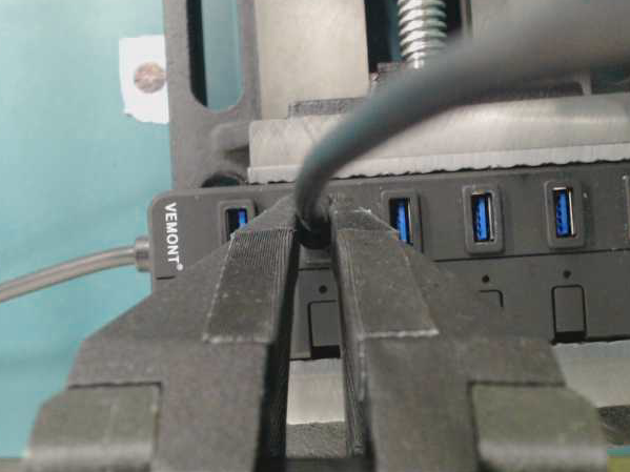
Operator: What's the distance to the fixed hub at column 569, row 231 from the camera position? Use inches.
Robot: 7
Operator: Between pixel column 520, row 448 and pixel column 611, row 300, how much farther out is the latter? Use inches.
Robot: 4
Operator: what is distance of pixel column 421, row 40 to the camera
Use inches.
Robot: 7
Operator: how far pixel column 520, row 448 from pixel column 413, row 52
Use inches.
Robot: 5
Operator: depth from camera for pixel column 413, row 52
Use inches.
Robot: 7
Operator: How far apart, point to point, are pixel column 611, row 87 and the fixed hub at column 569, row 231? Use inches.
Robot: 3
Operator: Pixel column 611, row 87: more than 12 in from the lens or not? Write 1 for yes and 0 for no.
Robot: 0
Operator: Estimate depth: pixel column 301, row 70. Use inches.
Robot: 8
